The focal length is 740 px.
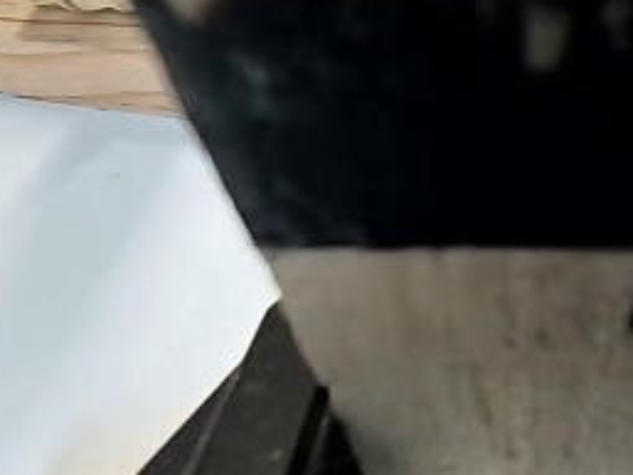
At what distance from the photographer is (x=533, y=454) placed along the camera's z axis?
0.060m

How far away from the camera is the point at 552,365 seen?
0.169ft

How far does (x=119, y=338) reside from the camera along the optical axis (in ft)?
0.599

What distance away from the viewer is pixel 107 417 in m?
0.172

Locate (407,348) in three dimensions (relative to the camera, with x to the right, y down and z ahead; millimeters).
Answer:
(7, 8, 54)

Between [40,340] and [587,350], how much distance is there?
0.159 m

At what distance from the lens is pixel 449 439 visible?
6.1 cm

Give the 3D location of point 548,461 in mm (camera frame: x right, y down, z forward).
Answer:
(19, 19, 60)

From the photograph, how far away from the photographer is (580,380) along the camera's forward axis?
0.171 ft

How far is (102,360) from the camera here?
0.181 metres

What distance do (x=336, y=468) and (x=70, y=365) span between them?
0.130 m

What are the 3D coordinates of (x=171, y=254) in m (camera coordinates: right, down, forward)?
(-0.033, 0.004, 0.192)

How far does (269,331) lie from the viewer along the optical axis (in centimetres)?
7.2

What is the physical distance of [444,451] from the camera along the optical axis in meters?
0.062
